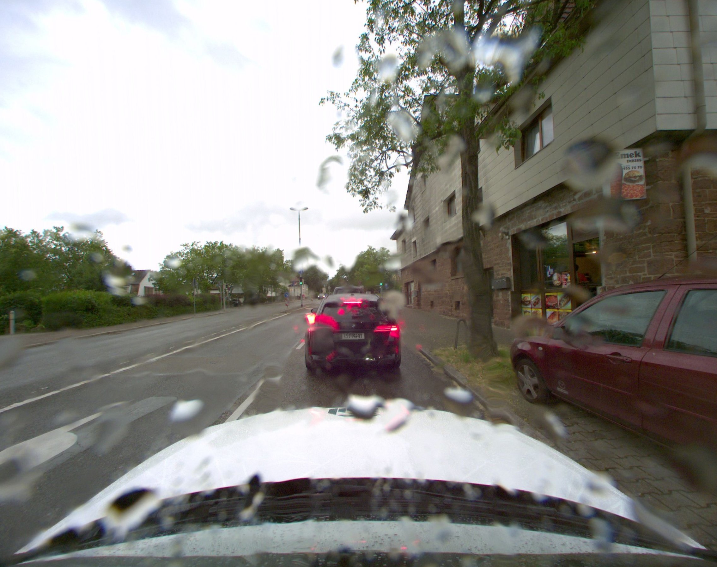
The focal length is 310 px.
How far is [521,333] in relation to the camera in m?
4.18

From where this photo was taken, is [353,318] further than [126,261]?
No

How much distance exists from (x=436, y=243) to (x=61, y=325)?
798 inches

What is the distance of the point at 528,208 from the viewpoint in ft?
29.6

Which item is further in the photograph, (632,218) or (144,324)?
(144,324)

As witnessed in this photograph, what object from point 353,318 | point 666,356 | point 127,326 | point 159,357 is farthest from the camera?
point 127,326

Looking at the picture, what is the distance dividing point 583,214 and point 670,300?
6058 mm

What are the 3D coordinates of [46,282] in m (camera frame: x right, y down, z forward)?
(-37.91, -0.05, 36.00)

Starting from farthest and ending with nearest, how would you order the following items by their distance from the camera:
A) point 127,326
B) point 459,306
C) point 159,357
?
1. point 127,326
2. point 459,306
3. point 159,357

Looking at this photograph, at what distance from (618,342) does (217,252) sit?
61.7 metres

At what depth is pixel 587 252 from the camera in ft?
27.9

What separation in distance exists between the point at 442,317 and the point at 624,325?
42.0 feet

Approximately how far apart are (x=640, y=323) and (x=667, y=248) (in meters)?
4.25

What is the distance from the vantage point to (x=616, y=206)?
626 cm

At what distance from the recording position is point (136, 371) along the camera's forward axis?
605 cm

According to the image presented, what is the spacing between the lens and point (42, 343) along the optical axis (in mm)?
11352

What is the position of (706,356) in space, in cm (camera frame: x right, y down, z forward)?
(229, 48, 208)

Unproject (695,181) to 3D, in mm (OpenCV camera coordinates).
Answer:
(5838, -1749, 5565)

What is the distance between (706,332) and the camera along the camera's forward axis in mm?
2323

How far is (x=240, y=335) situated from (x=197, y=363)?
4728 millimetres

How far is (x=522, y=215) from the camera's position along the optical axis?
936 cm

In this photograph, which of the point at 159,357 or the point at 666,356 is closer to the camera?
the point at 666,356

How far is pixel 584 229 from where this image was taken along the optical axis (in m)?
7.32
